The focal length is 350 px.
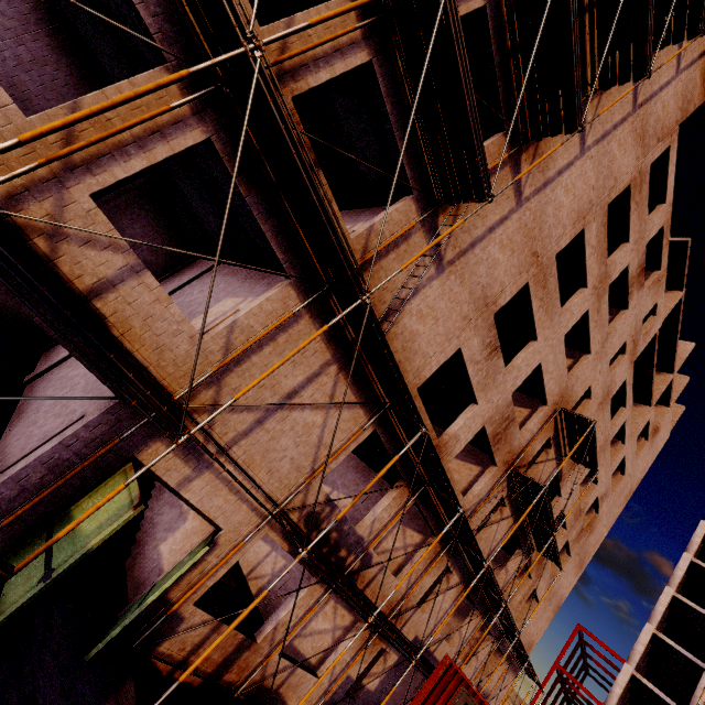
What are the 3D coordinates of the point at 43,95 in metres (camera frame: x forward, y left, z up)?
(10.39, 9.11, 7.58)

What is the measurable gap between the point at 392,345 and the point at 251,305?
417 cm

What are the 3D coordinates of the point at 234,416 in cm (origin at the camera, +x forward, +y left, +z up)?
(778, 261, -142)

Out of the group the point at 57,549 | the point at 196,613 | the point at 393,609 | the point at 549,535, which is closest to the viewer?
the point at 57,549

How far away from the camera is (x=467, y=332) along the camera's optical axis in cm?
1170

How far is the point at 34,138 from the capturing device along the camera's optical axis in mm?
3777

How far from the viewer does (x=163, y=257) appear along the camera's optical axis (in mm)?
16625

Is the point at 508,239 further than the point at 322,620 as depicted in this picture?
No

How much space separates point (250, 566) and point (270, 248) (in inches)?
631

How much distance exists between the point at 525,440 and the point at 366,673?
1238 centimetres

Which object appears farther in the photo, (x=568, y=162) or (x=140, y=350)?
(x=568, y=162)

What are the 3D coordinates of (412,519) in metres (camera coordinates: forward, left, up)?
(15.52, -2.64, -7.35)

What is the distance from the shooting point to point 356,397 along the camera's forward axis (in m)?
9.66

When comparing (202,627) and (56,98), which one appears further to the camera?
(56,98)

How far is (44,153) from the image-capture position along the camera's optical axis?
508cm

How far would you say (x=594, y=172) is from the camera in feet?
44.7

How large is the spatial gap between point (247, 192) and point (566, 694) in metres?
56.9

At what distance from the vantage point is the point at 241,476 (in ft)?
27.1

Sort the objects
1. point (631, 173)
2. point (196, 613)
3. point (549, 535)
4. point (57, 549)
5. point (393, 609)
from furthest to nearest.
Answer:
1. point (549, 535)
2. point (631, 173)
3. point (393, 609)
4. point (196, 613)
5. point (57, 549)

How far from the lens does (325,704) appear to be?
12.6 metres

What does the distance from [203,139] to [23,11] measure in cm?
943

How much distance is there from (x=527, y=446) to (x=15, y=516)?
17410 mm

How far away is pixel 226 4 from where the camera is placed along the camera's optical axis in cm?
442
